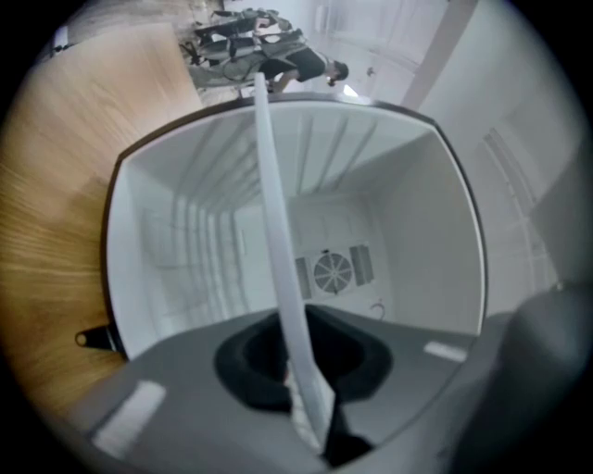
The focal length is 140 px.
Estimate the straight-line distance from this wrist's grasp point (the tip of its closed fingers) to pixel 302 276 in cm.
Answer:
16.0

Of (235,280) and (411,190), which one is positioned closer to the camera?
(411,190)

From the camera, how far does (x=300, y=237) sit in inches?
11.01

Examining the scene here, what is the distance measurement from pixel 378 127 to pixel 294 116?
0.10 metres

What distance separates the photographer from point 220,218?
0.27 meters

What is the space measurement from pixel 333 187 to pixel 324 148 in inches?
4.40

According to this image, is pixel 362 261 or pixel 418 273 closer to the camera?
pixel 418 273

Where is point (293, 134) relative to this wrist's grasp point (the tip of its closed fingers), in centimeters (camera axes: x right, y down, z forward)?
(-1.2, -16.4, 2.4)

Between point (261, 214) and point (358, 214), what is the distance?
21.1cm

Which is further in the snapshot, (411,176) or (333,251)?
(333,251)

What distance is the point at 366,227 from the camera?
11.63 inches

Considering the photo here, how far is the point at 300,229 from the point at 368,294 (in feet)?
0.68

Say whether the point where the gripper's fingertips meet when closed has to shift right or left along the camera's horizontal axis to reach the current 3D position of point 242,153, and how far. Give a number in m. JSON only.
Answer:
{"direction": "left", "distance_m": 0.071}

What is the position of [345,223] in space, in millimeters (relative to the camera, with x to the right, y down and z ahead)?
(104, -26, 292)

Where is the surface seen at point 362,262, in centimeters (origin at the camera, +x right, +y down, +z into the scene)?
(14.2, 5.8, 28.3)

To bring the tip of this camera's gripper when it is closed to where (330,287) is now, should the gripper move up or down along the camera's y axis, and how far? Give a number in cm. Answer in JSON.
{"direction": "down", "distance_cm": 5.1}

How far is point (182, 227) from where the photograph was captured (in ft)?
0.60

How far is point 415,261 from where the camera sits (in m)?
0.20

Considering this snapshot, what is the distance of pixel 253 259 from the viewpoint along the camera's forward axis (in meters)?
0.27

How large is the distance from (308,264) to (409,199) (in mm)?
218

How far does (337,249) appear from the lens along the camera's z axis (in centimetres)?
28.2

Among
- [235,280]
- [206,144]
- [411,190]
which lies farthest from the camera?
[235,280]

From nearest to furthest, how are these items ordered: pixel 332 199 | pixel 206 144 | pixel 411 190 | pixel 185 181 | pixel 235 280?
pixel 206 144, pixel 185 181, pixel 411 190, pixel 235 280, pixel 332 199

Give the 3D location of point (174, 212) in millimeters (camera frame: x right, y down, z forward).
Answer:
(-183, -35, 168)

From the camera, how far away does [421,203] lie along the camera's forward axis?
17.3 cm

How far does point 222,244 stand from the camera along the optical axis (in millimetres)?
262

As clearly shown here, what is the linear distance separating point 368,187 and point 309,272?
0.22 m
